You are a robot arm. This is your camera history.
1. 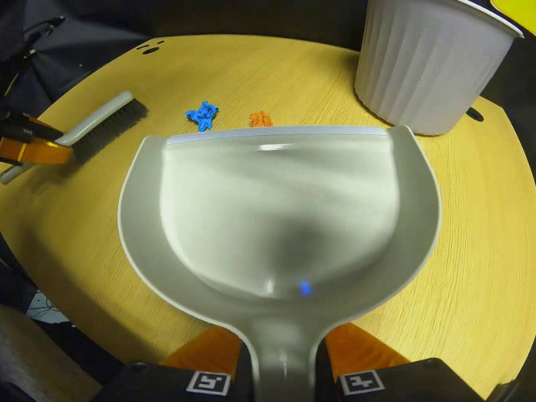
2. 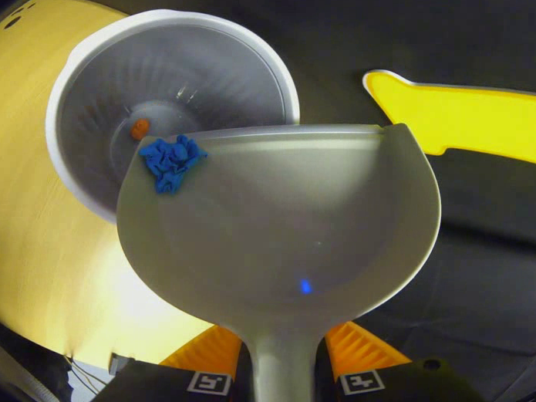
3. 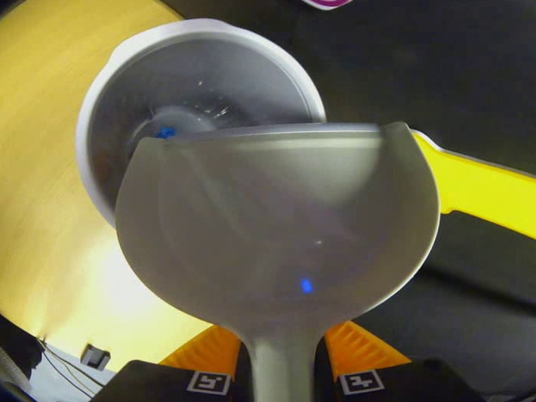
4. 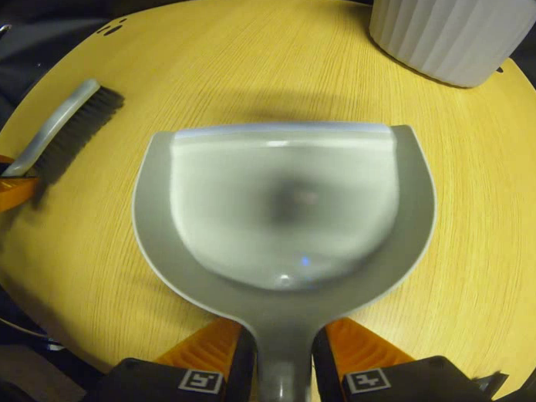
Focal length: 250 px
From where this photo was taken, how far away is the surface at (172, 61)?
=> The camera is 26.0 cm from the surface at (172, 61).
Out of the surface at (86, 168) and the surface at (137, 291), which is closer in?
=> The surface at (137, 291) is nearer the lens.
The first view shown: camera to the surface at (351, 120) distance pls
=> Somewhere near 27.0 cm.
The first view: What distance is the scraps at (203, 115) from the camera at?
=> 26.8 cm or so.
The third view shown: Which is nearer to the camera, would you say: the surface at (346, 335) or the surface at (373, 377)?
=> The surface at (373, 377) is closest.
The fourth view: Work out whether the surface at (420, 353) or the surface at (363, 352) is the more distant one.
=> The surface at (420, 353) is the farther one.
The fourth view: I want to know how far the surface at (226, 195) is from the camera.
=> The depth is 17.4 cm.
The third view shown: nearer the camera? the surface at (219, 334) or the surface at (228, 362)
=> the surface at (228, 362)
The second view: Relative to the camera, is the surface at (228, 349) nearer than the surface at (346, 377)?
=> nope
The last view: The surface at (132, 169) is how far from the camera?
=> 20.6 cm, roughly.
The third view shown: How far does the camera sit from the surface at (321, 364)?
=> Its depth is about 7.8 cm.
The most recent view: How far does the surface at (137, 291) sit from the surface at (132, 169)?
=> I get 12.2 cm.
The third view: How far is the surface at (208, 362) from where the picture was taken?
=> The camera is 7.9 cm from the surface at (208, 362).
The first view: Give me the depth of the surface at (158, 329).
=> That's 16.2 cm.
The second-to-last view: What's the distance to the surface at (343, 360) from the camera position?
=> About 7.7 cm.
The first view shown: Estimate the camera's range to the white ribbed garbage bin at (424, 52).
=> The camera is 15.0 cm from the white ribbed garbage bin at (424, 52).
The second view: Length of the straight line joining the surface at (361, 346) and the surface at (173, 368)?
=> That's roughly 7.9 cm.
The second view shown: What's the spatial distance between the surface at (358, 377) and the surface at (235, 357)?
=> Straight line: 5.1 cm.
